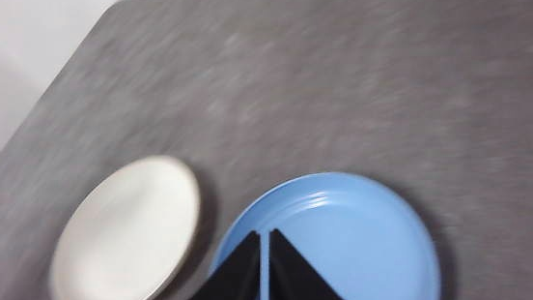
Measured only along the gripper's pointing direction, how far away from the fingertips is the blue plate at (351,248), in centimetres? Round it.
22
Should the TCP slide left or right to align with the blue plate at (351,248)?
right
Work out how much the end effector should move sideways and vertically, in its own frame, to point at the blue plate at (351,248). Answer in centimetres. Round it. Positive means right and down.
8, 15
